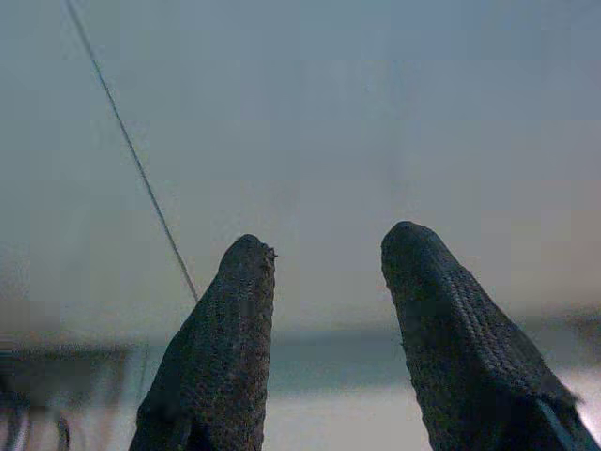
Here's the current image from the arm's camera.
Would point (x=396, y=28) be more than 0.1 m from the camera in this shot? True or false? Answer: true
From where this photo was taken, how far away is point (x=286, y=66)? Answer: approx. 0.291 m
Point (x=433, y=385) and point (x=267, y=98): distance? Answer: approx. 0.281 m
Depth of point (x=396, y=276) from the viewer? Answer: approx. 0.091 m
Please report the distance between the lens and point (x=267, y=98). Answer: approx. 0.312 m
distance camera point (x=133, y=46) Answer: approx. 0.275 m
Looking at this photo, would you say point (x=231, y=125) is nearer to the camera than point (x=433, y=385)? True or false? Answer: false
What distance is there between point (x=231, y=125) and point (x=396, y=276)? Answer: approx. 0.273 m
